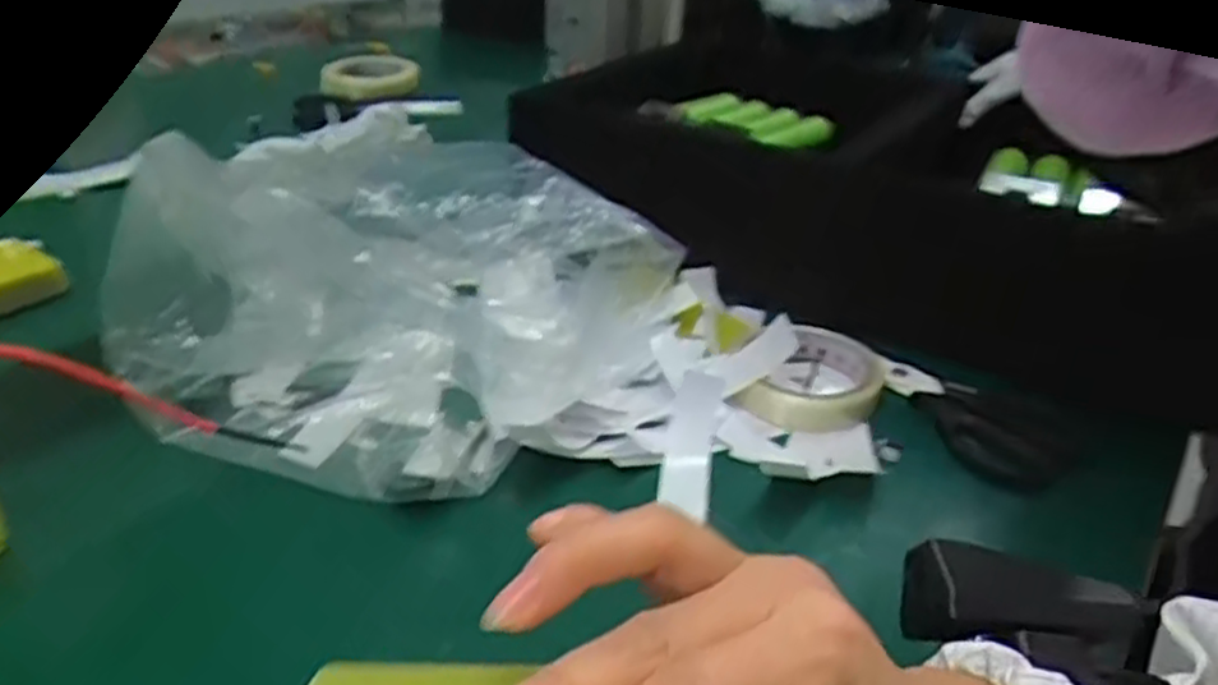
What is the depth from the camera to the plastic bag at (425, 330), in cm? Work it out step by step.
Edges: (105, 270), (676, 270)
Physical size across the line of sight ≈ 34.6 cm
Size in the image = 676 - 105 = 571 px
Focal length ≈ 900 px
Distance = focal length × physical size / size in the image = 900 × 34.6 / 571 = 54.5 cm
